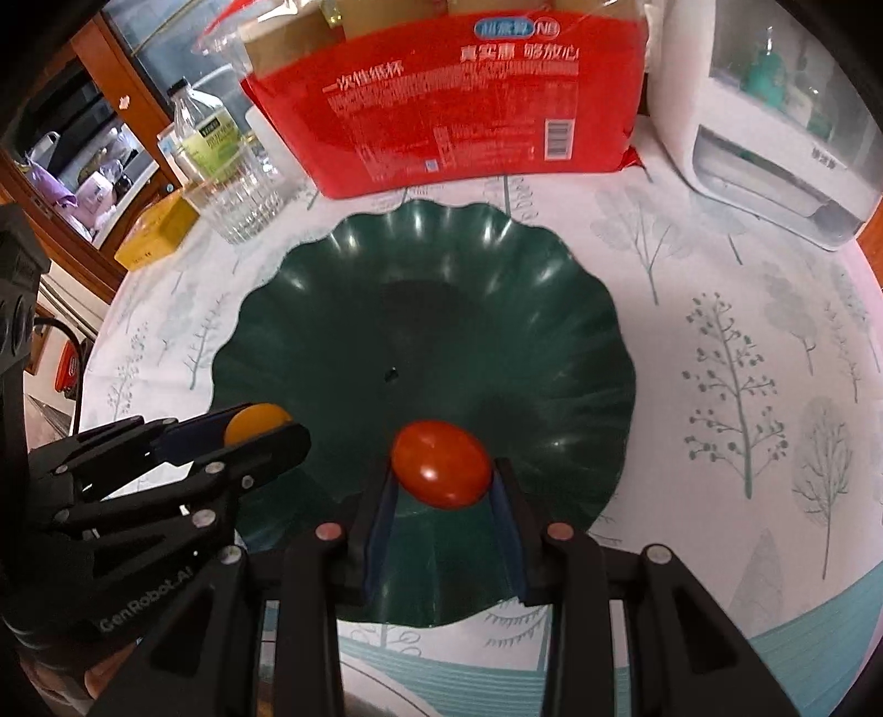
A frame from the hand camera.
The small red tomato at pixel (440, 461): how wide (meters)? Round it. Just the number.
0.04
Please tell me whether the dark green scalloped plate at pixel (467, 317) or the small red tomato at pixel (440, 461) is farther from the camera.
dark green scalloped plate
Say how far the dark green scalloped plate at pixel (467, 317) is from the small red tomato at pixel (440, 461). Report lengths in meters. Round it. Just the number.
0.10
